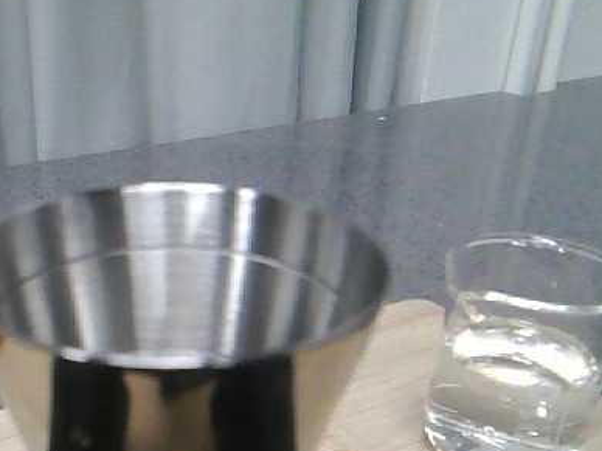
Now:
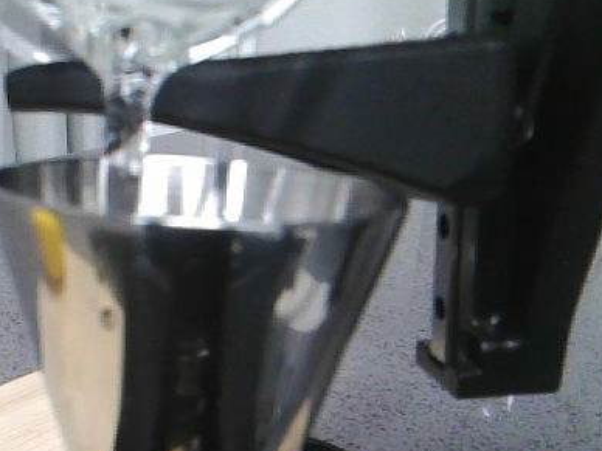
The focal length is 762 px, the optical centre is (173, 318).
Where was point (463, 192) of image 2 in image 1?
moved
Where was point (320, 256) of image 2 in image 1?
moved
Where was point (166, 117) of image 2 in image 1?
moved
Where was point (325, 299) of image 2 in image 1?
moved
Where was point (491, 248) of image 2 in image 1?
out of view
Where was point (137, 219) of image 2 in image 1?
moved
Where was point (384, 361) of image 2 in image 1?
out of view
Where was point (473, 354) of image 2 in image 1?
out of view
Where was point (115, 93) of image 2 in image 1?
out of view
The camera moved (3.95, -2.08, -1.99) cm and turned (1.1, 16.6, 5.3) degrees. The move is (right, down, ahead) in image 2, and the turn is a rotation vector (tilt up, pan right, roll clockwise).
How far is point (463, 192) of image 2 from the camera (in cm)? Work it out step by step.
Same point in image 1: it moved, so can't triangulate
Estimated depth ≈ 11.1 cm
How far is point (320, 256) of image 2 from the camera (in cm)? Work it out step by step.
Same point in image 1: it moved, so can't triangulate
Estimated depth ≈ 7.1 cm
